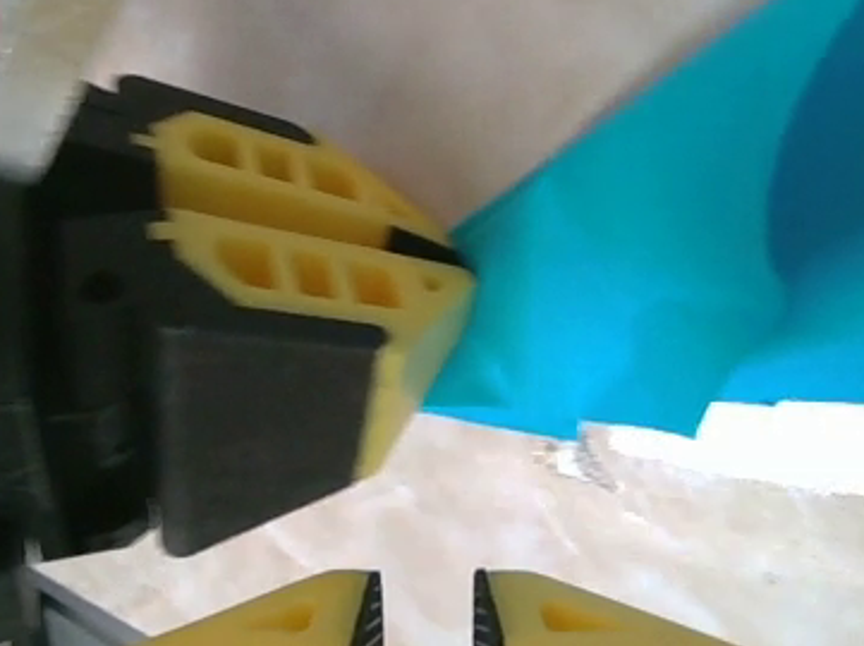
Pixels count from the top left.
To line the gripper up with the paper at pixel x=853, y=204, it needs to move 5.9 centimetres right.
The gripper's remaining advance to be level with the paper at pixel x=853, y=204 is 5.2 centimetres.
